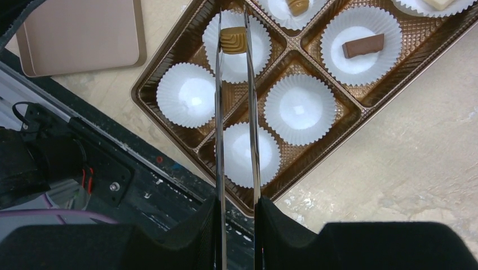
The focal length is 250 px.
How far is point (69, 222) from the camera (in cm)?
39.3
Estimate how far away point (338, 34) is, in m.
0.246
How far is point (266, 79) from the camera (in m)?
0.247
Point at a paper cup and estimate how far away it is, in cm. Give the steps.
Position in the image: (362, 22)
Opposite edges: (334, 17), (388, 71)
Apparent size = √((388 − 334)² + (71 − 17)²) = 76 px
Physical size ≈ 7.3 cm
Depth = focal length × physical size ÷ apparent size = 250 × 7.3 ÷ 76 = 24.0 cm
